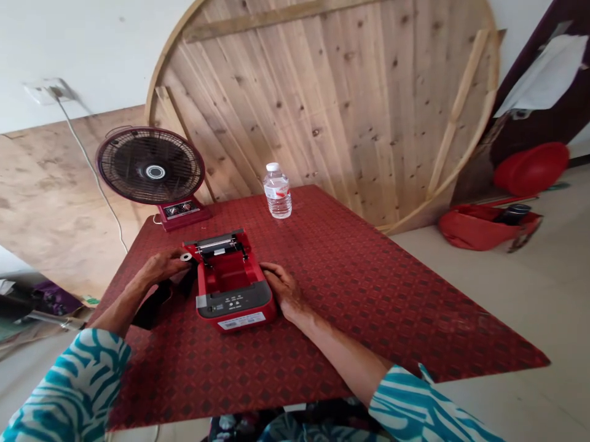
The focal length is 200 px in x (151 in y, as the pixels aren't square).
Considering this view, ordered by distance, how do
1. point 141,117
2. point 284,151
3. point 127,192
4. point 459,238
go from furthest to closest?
point 459,238, point 284,151, point 141,117, point 127,192

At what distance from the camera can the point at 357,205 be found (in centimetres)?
125.3

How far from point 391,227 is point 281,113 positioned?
1142 millimetres

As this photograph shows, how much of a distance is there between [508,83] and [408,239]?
3.859ft

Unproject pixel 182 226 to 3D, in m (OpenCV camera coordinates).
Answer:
(-0.397, 0.023, 0.624)

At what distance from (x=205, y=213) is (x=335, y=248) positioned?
0.457 m

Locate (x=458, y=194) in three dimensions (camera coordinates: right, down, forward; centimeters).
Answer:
(120.8, -28.6, 194.6)

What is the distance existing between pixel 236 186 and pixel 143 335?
75.5 cm

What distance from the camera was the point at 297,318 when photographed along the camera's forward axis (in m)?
0.330

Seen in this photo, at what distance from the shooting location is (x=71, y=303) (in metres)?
0.900

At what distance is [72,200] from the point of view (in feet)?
2.106

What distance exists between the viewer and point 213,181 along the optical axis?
0.825 meters

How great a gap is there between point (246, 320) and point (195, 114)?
0.855 meters

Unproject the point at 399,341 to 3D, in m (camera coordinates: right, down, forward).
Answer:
(0.147, 0.241, 0.357)

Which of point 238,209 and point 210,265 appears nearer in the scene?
point 210,265

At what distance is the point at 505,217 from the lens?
5.080 feet

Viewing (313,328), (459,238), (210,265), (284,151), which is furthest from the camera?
(459,238)

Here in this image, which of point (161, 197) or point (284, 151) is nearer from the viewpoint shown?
point (161, 197)

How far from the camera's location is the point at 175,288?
39.5 centimetres

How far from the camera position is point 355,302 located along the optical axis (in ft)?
1.338

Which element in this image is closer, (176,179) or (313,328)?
(313,328)

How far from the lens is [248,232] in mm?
577

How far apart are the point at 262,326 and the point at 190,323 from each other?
0.137 metres
